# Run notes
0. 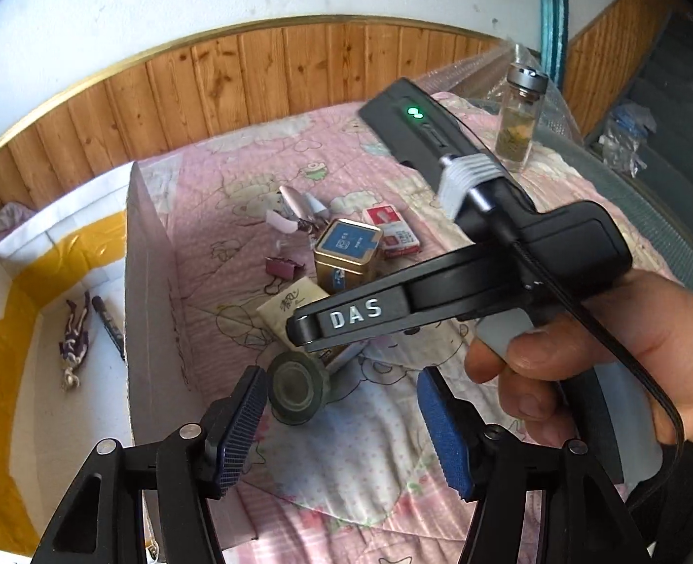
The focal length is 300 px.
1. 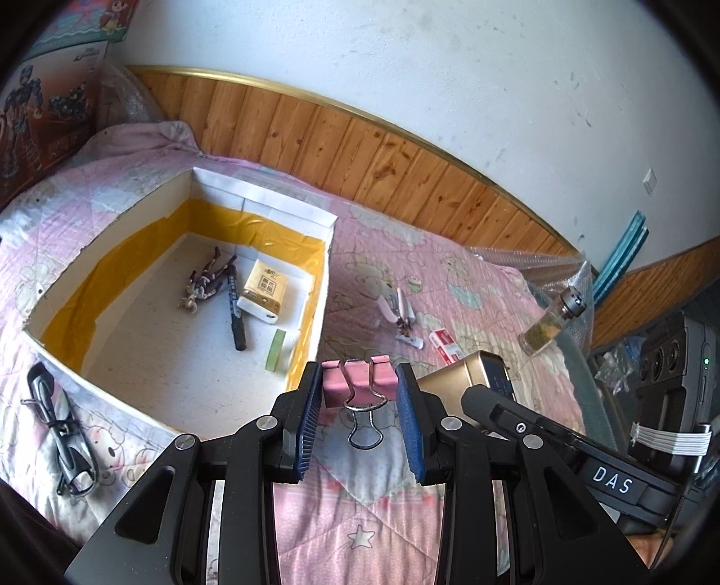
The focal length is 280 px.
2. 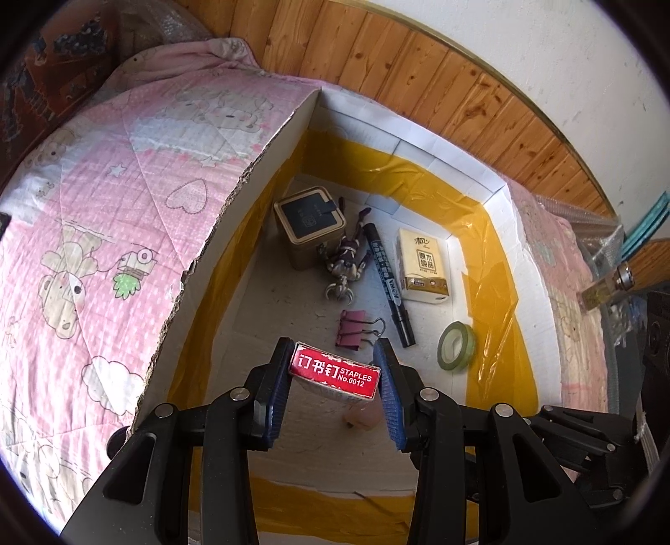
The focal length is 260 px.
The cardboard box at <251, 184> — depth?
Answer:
~117 mm
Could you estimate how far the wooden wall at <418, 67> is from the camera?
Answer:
~394 mm
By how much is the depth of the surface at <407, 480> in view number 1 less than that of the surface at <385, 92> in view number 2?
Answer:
200 mm
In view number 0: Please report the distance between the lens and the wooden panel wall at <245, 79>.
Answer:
~497 mm
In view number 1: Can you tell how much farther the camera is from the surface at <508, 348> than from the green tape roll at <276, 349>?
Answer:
~271 mm
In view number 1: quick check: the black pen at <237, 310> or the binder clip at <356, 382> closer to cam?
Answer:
the binder clip
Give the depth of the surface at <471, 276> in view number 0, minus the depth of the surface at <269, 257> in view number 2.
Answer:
-136 mm
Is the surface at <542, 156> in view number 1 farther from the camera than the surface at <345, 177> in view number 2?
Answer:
yes
